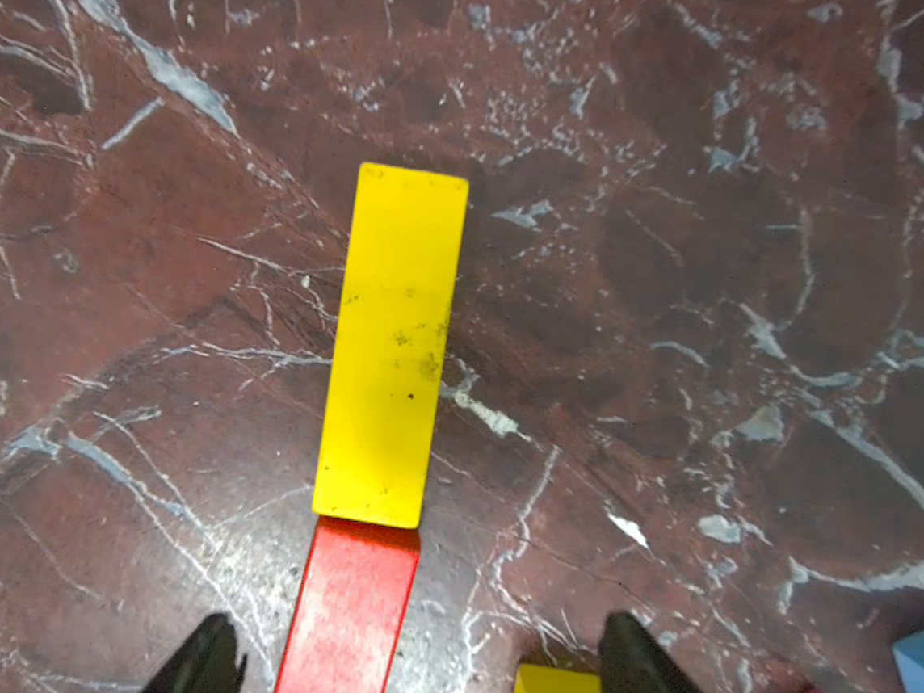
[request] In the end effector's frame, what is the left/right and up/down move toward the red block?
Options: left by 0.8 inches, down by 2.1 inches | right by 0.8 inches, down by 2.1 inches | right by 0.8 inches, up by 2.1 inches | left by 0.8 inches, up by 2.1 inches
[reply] left by 0.8 inches, down by 2.1 inches
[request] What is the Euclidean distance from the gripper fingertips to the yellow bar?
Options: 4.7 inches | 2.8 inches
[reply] 2.8 inches
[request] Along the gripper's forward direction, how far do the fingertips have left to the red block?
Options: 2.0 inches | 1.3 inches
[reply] 1.3 inches
